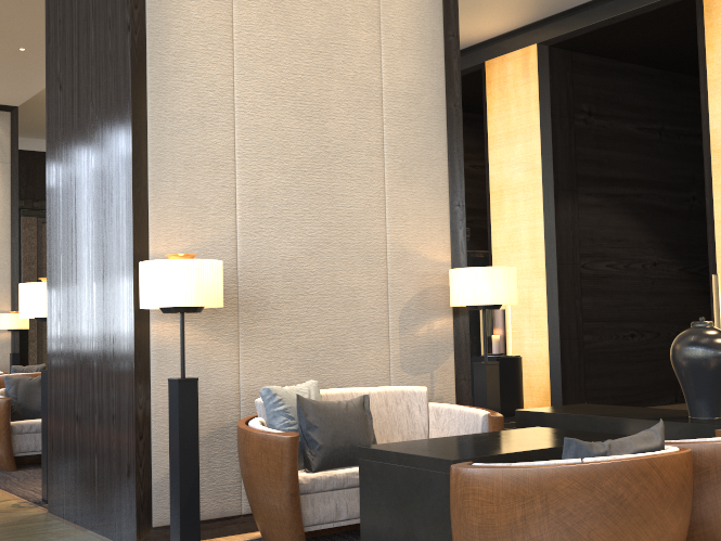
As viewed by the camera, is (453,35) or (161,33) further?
(453,35)

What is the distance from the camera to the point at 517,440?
4.00 metres

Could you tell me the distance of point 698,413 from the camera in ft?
15.5

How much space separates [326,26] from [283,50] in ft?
1.10

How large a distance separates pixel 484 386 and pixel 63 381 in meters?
2.32

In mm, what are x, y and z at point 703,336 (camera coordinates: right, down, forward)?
(1645, 318, 4690)

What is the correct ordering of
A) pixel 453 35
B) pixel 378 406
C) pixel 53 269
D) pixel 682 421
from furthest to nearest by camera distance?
pixel 453 35 > pixel 53 269 > pixel 378 406 > pixel 682 421

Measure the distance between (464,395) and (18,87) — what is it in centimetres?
866

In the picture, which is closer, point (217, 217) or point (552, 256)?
point (217, 217)

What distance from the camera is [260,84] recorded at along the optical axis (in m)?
4.98

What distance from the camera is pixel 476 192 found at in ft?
46.3

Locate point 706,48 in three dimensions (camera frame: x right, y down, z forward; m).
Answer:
(3.26, -2.10, 9.21)

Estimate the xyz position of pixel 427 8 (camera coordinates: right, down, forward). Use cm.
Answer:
(40, -156, 571)

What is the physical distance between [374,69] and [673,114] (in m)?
7.79

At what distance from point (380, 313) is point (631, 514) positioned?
8.69 feet

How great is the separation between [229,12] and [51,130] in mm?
1342

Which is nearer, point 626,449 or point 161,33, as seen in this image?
point 626,449

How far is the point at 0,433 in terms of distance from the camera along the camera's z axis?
23.0ft

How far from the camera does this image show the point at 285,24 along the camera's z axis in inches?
201

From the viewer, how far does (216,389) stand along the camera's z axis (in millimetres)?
4715

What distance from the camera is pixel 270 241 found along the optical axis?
496 centimetres

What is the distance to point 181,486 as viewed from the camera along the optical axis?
166 inches

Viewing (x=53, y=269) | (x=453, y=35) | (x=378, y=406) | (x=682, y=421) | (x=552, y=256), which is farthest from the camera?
(x=552, y=256)
